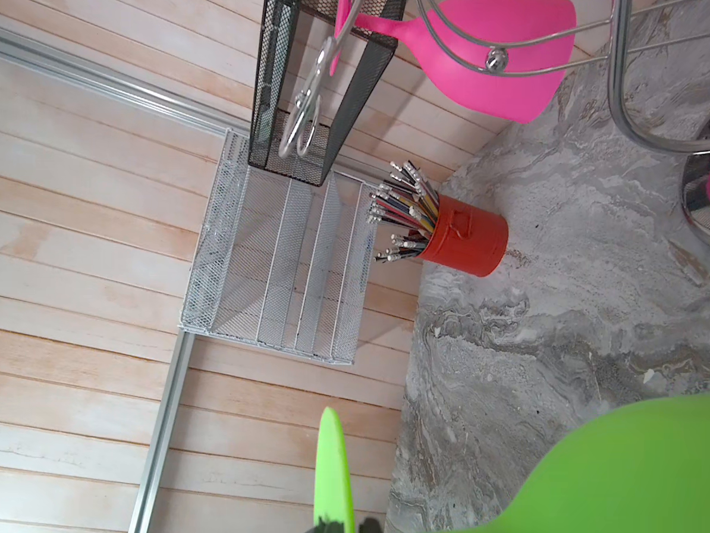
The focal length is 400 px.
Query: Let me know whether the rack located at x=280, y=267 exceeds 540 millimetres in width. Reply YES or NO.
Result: NO
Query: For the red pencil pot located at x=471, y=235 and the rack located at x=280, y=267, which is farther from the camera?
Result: the rack
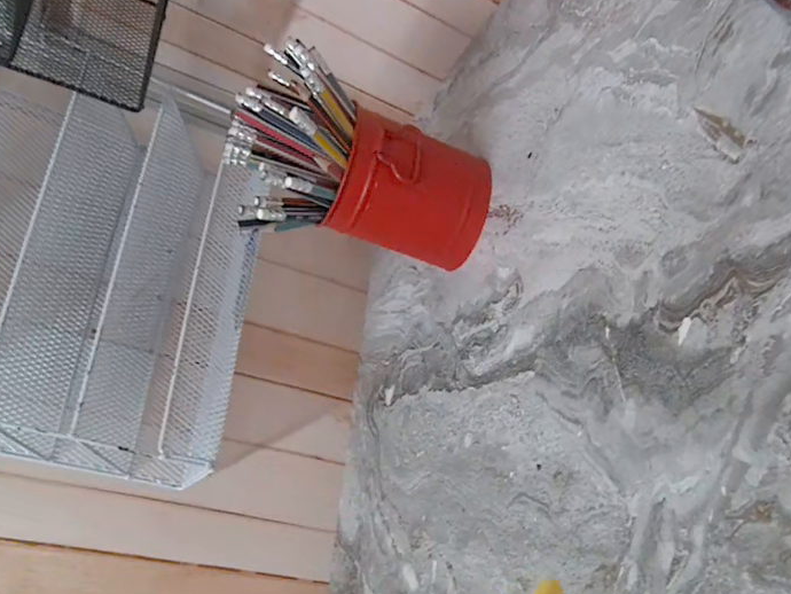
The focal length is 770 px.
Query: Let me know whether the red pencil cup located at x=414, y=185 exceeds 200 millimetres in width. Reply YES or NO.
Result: NO
